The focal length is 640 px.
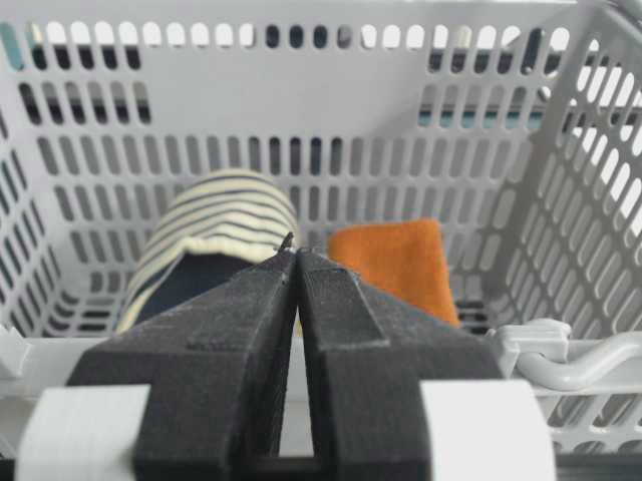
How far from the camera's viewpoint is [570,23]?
1.288 ft

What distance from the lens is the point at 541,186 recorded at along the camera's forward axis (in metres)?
0.476

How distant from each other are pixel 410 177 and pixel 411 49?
0.104 meters

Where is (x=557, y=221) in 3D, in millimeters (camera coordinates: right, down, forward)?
(173, -10, 444)

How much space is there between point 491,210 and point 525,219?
0.027 meters

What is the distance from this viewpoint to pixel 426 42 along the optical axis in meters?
0.399

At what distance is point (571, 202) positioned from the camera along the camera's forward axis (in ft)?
1.387

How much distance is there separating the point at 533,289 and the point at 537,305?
15 mm

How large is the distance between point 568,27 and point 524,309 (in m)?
0.214

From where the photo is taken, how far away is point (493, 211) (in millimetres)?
512

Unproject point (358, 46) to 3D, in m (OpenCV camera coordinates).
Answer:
(0.031, -0.120, 0.402)

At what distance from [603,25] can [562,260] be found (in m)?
0.153

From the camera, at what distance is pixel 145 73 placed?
0.409m

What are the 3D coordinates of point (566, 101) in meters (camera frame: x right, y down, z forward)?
(0.171, -0.090, 0.423)

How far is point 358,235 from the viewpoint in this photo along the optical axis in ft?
1.456

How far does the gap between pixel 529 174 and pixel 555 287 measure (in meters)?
0.089

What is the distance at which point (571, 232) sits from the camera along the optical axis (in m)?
0.422

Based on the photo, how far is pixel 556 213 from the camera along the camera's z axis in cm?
44.6
